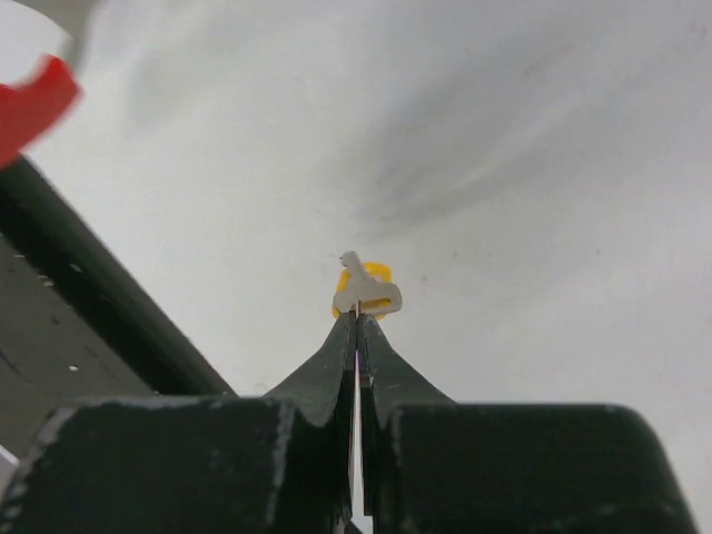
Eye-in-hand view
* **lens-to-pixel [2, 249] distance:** 229 millimeters
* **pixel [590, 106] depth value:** 189 millimeters
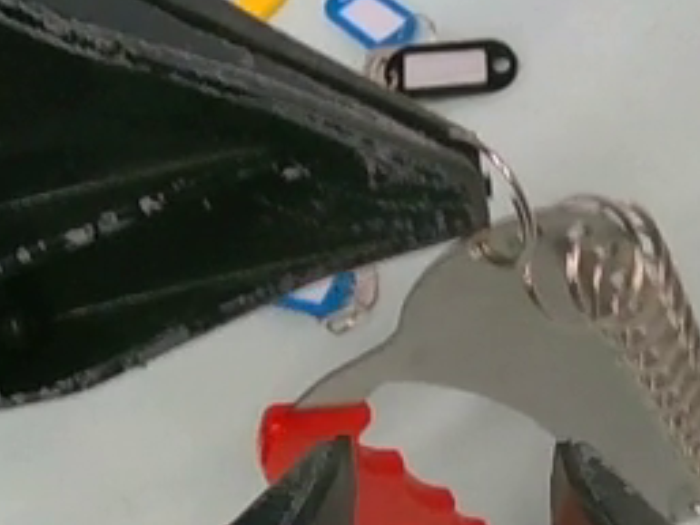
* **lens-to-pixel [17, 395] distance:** 159 millimeters
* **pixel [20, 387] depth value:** 160 millimeters
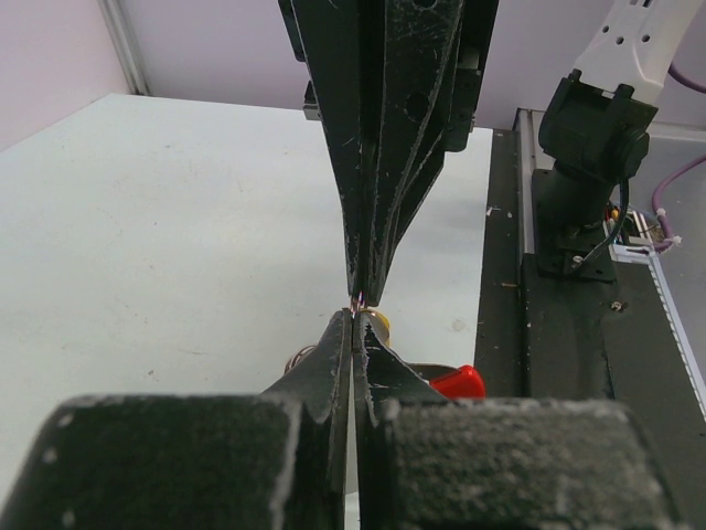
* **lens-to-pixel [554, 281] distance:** 409 millimeters
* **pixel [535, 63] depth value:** 663 millimeters
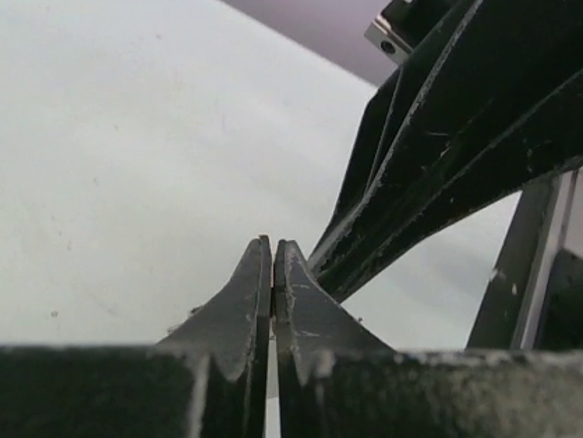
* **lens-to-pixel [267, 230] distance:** 465 millimeters
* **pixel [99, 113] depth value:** 505 millimeters
